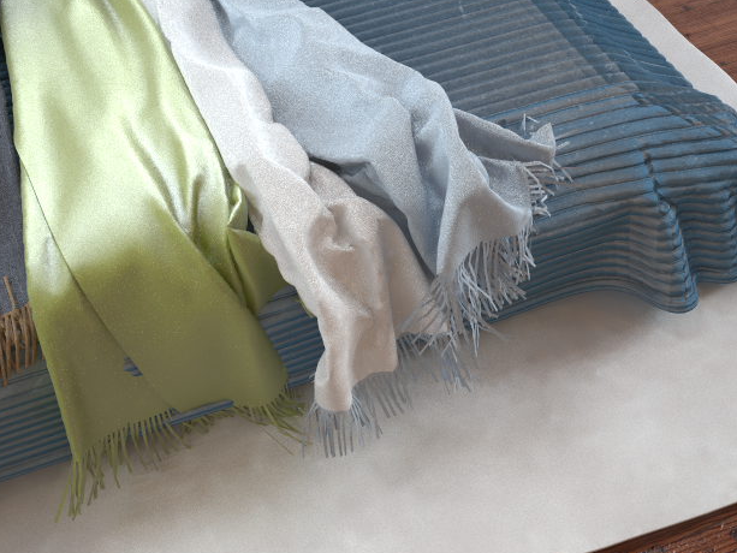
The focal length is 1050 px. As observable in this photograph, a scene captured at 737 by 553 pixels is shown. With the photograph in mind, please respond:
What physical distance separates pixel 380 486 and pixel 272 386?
0.64 feet

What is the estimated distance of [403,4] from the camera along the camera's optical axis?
5.90ft

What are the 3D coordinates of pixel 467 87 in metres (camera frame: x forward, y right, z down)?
(1.63, 0.16, -0.29)

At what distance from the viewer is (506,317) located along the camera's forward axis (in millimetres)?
1636

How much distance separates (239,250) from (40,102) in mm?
450

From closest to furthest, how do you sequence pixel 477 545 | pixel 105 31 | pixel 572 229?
pixel 477 545, pixel 572 229, pixel 105 31

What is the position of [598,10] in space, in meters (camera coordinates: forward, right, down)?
(1.84, 0.41, -0.47)

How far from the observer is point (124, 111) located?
1.52m

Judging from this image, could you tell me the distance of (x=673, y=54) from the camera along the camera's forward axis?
2098 millimetres

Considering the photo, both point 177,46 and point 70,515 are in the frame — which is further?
point 177,46

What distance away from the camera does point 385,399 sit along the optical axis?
161cm

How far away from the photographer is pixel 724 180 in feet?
5.23

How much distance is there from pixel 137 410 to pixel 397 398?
0.37m

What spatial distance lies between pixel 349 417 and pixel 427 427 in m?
0.17

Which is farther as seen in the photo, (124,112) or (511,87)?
(511,87)

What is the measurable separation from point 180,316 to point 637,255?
2.22 feet

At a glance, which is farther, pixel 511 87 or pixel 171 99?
pixel 511 87

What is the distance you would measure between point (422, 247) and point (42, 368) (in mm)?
528

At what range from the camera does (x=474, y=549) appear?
145cm

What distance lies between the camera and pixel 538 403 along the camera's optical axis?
5.17 ft

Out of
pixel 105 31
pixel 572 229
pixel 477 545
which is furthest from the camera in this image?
pixel 105 31

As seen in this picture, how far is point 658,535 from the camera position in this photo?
147cm

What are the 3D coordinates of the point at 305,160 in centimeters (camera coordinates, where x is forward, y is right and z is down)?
(145, -9, -16)
